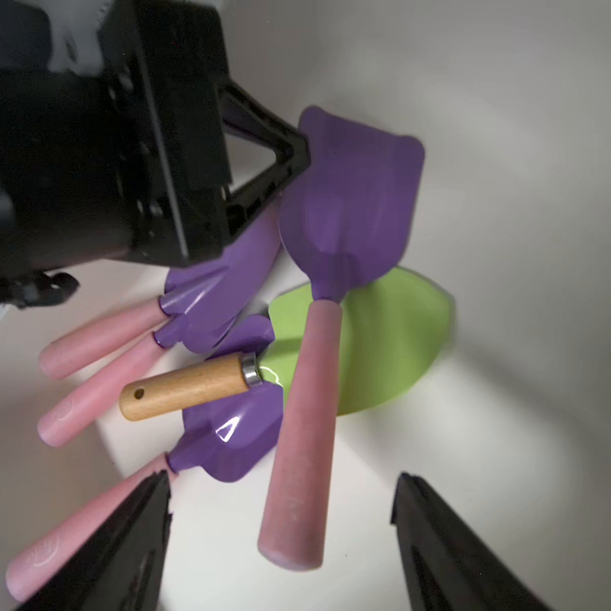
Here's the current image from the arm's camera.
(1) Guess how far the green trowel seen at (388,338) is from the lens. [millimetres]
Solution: 171
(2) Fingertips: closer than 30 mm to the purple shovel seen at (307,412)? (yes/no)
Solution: No.
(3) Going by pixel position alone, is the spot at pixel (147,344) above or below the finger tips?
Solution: Above.
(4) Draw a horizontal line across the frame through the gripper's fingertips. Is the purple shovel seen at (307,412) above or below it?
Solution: Above.
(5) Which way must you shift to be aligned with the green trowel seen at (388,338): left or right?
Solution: right
